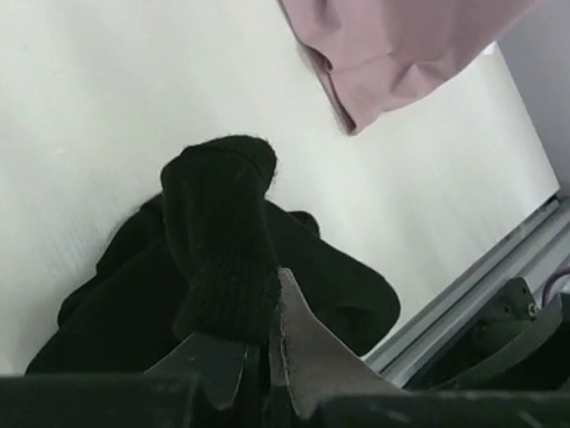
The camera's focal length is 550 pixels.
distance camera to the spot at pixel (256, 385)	82 millimeters
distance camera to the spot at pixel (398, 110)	531 millimeters
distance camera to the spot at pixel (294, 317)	107 millimeters
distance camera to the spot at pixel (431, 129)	555 millimeters
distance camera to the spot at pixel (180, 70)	397 millimeters
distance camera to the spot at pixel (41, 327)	308 millimeters
